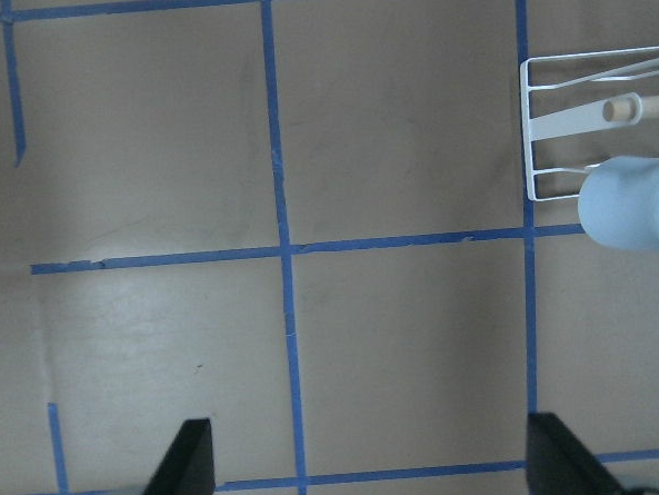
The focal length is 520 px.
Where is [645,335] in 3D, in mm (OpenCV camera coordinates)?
(314, 87, 515)

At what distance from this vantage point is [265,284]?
0.508 metres

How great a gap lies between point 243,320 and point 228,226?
0.095 metres

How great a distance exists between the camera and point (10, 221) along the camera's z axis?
19.63 inches

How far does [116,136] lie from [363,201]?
0.801ft

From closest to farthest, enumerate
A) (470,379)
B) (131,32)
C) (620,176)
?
(620,176)
(131,32)
(470,379)

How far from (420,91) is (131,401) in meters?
0.416

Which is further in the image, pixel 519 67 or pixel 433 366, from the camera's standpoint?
pixel 433 366

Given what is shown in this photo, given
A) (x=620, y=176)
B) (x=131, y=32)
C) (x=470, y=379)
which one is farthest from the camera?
(x=470, y=379)

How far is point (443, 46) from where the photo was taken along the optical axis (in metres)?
0.481

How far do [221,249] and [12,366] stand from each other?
243 millimetres

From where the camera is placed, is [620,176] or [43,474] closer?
[620,176]

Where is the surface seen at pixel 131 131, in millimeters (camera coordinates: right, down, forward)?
(-188, -110, 489)

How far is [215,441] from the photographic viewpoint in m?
0.527

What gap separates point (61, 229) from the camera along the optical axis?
0.500 meters

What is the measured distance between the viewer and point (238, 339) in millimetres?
514

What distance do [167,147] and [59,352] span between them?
0.231 m

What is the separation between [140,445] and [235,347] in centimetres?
14.2

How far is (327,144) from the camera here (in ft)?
1.612

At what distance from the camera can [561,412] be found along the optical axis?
0.525 m

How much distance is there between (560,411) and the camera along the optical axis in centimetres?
52.5

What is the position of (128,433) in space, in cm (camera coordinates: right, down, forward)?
(-20.4, 18.8, 52.5)
